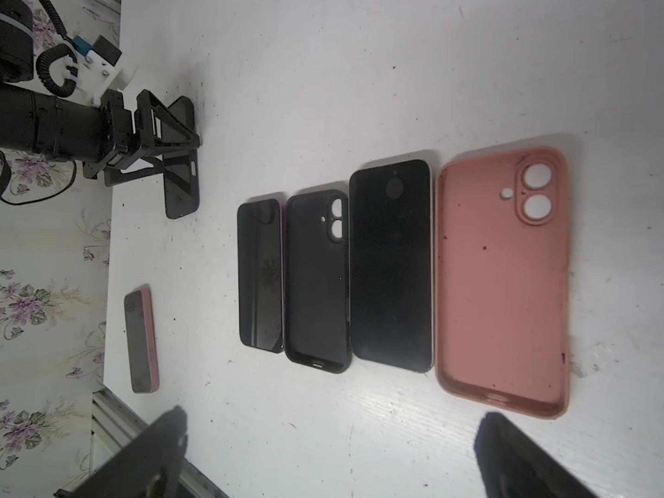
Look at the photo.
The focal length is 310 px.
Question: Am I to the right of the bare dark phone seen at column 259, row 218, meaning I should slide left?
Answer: Yep.

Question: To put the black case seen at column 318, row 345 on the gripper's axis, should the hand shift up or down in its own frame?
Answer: Down.

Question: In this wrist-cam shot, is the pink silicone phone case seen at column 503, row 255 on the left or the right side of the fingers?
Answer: Right.

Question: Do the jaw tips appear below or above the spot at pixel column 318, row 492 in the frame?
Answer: Above.

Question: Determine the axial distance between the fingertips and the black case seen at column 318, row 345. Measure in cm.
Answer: 15.7 cm.

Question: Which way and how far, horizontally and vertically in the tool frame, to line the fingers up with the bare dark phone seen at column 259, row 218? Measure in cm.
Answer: Left: 6.9 cm, then down: 3.4 cm.

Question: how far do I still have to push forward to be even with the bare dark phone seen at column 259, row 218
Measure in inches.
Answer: 9.7 in.

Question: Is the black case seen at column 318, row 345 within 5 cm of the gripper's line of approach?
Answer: Nope.

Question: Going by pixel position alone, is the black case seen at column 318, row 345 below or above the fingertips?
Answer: Above.

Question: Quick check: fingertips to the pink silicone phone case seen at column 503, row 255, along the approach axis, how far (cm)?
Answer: 11.6 cm.

